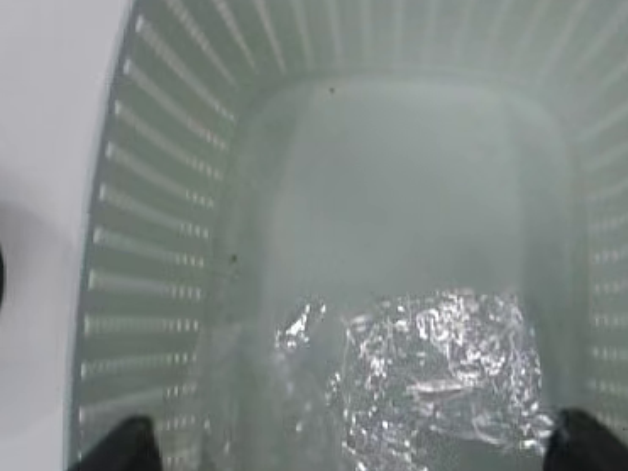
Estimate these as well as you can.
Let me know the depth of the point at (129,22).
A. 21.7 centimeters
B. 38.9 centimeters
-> A.
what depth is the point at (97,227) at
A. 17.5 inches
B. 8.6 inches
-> B.
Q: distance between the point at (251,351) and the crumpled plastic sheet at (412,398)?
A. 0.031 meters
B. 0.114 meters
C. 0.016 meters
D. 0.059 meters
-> D.
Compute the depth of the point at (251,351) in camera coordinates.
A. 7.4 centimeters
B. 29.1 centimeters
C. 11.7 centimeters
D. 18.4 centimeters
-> B.
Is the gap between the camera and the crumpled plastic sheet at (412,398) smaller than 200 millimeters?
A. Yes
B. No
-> B.
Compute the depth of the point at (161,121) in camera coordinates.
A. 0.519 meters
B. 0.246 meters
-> B.
